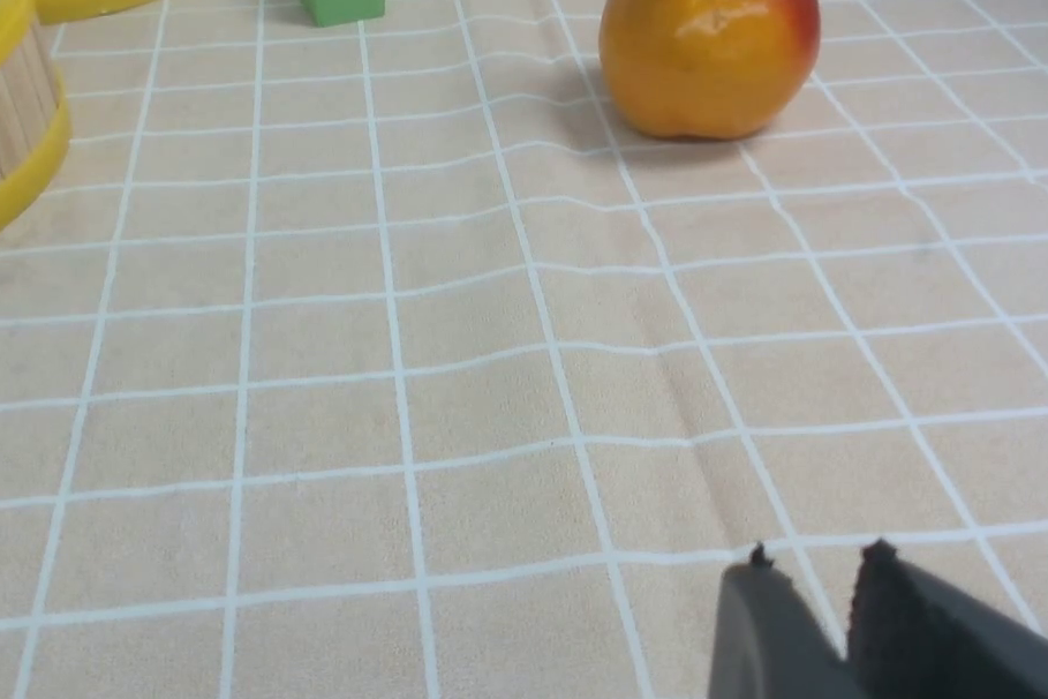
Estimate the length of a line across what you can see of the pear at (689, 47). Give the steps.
True size ≈ 7.9 cm
Opposite edges: (598, 47), (819, 47)
Size in pixels = 819 - 598 = 221 px
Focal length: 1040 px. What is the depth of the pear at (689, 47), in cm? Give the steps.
Distance = focal length × true size / size in pixels = 1040 × 7.9 / 221 = 37.2 cm
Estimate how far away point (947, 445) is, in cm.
28.8
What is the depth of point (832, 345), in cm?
32.0
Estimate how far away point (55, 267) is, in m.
0.369
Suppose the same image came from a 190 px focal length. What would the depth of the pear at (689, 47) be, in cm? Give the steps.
Distance = focal length × true size / size in pixels = 190 × 7.9 / 221 = 6.8 cm
